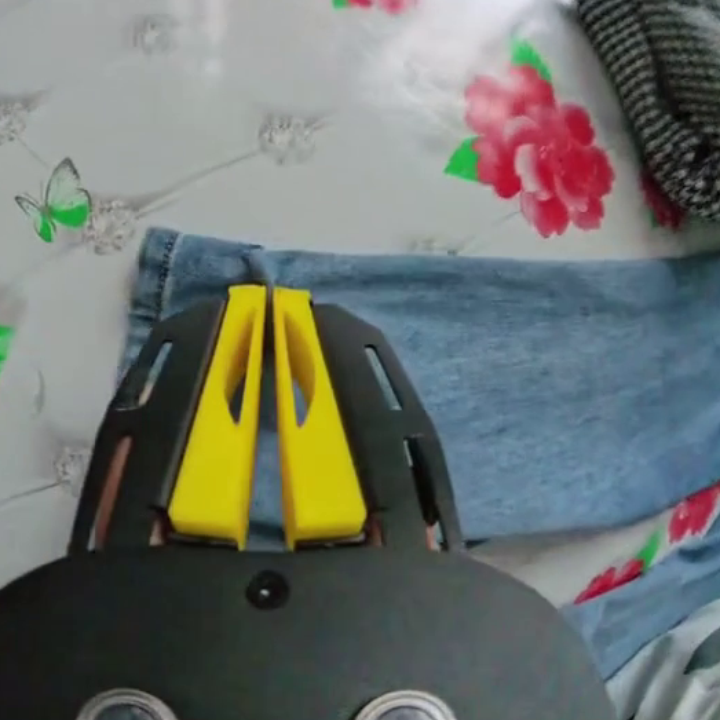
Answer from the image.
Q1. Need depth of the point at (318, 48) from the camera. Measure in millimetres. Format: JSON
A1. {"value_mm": 172}

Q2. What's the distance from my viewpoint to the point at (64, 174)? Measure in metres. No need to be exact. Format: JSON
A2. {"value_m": 0.14}

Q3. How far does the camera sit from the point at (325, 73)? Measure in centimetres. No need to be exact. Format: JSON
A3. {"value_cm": 17}

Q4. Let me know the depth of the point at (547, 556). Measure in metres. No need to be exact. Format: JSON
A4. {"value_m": 0.24}

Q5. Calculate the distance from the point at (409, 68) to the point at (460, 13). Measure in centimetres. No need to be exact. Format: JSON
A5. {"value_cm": 8}

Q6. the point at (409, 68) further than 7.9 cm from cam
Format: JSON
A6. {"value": true}

